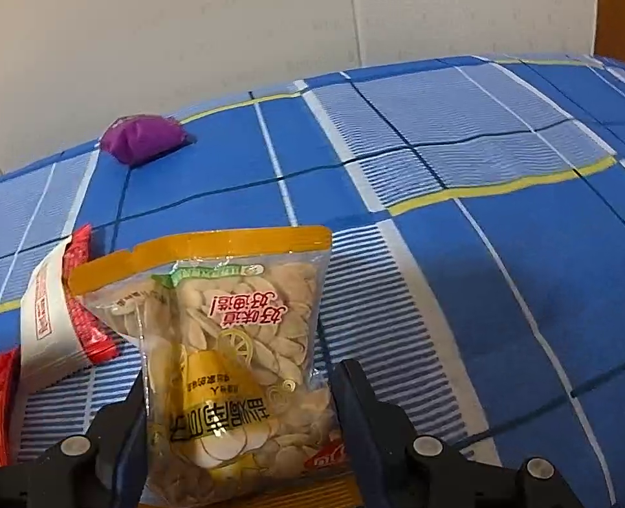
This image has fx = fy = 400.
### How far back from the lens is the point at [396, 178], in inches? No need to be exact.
8 in

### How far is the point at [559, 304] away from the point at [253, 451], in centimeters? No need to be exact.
13 cm

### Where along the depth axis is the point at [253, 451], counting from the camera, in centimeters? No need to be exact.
9 cm

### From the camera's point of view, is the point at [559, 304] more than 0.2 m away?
Nope

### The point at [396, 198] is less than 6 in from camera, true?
Nope

